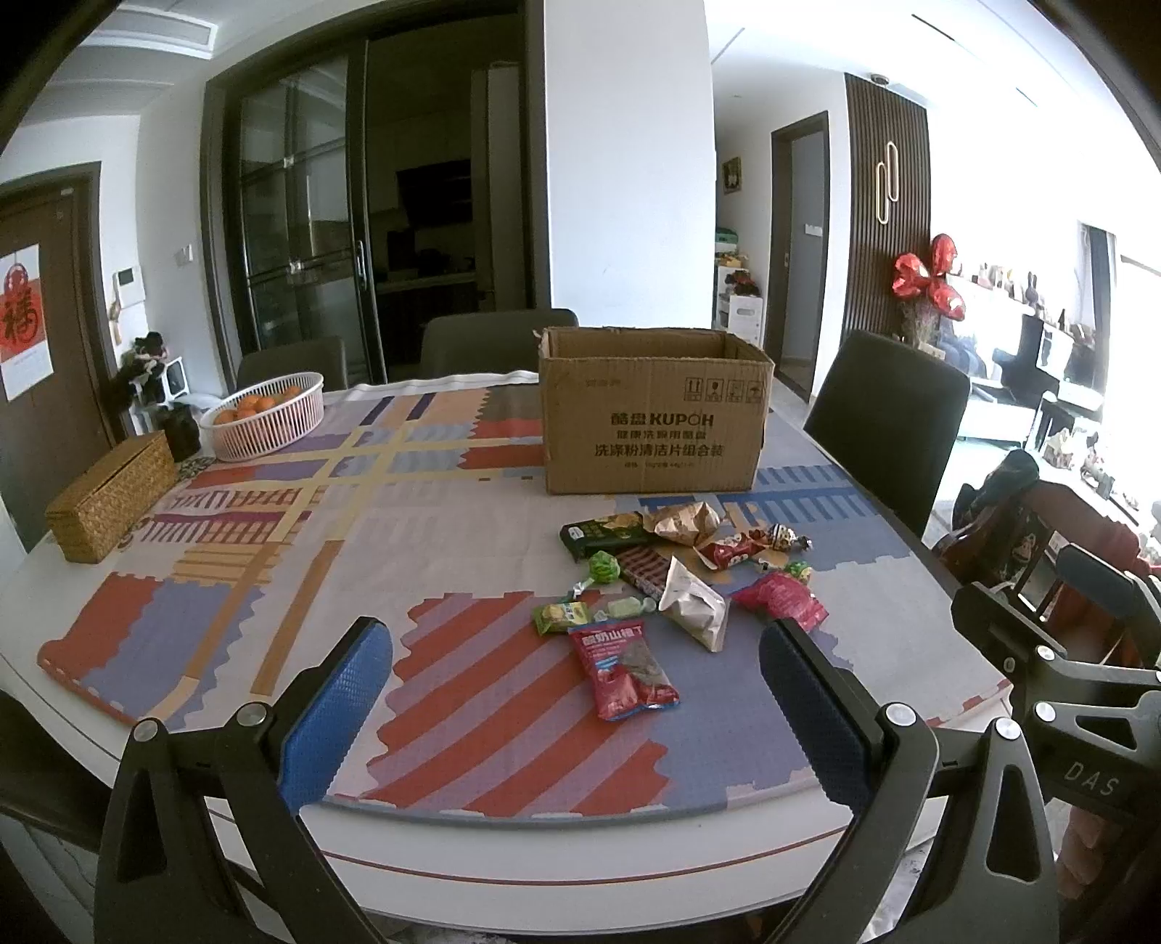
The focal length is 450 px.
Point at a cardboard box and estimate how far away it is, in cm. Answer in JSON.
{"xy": [654, 407], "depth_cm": 42.5}
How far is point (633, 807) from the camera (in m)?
0.201
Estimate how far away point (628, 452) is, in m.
0.454
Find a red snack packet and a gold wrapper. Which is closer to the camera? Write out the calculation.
Red snack packet: pixel (630, 683), depth ≈ 26.4 cm
Gold wrapper: pixel (691, 526), depth ≈ 38.5 cm
Depths: 26.4 < 38.5
Closer to the camera: red snack packet
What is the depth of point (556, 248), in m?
1.410
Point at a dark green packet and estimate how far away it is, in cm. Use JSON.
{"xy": [614, 532], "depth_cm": 40.2}
